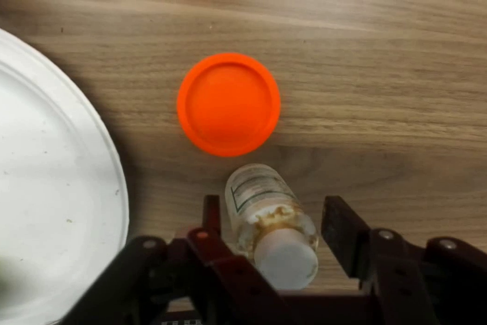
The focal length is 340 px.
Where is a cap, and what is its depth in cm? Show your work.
Location: (287, 260)
Opposite edges: (268, 233), (304, 287)
Span in pixels = √((304 - 268)² + (287 - 233)²) = 65 px
Physical span ≈ 2.8 cm
Distance = focal length × physical span / span in pixels = 340 × 2.8 / 65 = 14.6 cm
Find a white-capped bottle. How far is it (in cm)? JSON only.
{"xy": [266, 218], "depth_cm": 16.1}
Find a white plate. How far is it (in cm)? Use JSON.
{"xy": [38, 153], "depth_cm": 22.4}
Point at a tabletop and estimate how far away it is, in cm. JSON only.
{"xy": [377, 93], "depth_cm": 22.3}
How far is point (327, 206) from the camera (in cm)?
16.2
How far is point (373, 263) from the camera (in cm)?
10.1
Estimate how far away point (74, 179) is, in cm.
23.1
